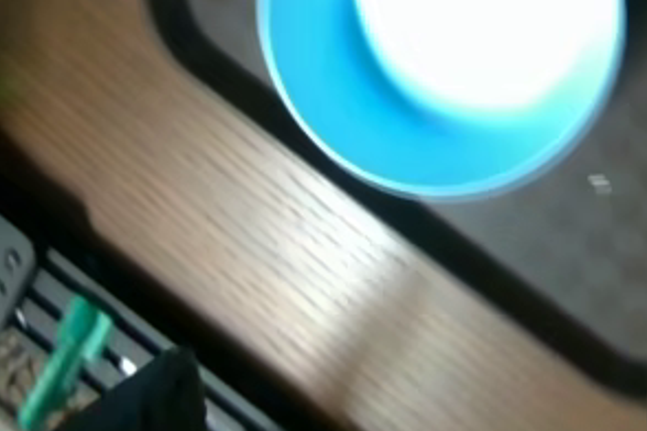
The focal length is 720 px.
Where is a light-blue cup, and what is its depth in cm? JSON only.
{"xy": [434, 148], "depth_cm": 26.6}
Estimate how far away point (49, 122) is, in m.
0.340
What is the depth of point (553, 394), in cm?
30.6
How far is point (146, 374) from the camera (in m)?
0.083
